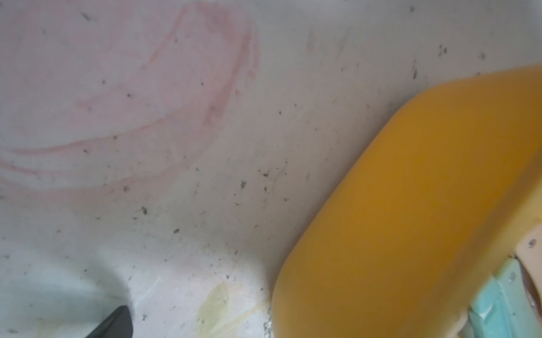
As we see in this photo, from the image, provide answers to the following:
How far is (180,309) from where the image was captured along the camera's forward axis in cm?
9.9

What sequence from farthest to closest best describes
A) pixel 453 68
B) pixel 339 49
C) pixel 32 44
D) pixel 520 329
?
pixel 520 329, pixel 453 68, pixel 339 49, pixel 32 44

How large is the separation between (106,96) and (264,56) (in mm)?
56

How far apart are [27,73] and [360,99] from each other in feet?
0.388

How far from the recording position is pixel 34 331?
80mm

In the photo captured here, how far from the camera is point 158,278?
93 millimetres

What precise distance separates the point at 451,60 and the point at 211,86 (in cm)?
11.2

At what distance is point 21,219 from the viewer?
0.073 m

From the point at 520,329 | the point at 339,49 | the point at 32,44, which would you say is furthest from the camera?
the point at 520,329

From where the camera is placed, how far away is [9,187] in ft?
0.230

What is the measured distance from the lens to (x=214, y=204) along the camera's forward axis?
0.315 feet

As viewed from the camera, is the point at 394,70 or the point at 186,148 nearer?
the point at 186,148

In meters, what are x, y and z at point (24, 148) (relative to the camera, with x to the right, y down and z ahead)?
(-0.077, -0.006, 0.070)

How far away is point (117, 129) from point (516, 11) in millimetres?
185

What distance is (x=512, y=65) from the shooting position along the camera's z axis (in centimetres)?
14.0

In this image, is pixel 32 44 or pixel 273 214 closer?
pixel 32 44

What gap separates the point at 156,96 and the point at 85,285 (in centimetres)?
7.1

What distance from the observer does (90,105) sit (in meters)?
0.075

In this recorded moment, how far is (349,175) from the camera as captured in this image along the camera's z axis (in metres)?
0.115

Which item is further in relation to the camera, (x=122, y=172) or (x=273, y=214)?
(x=273, y=214)

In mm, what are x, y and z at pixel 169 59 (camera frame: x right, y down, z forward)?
(-34, -34, 81)

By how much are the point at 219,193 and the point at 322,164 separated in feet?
0.151

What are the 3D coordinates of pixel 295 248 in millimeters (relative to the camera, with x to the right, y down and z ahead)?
(11, 34, 113)
